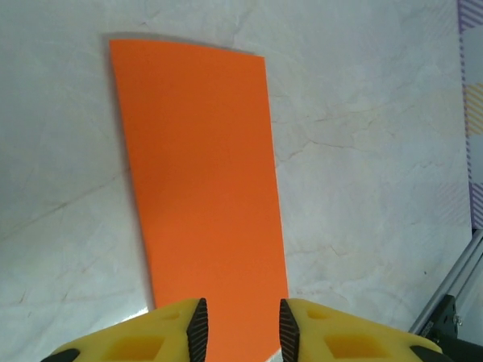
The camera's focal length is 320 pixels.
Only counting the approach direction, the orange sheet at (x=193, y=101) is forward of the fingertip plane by 10 centimeters.
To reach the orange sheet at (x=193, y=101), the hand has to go left.
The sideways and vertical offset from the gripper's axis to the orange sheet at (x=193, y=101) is 3 centimeters left and 4 centimeters up.
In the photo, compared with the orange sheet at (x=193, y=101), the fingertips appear lower.
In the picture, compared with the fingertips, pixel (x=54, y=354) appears lower.
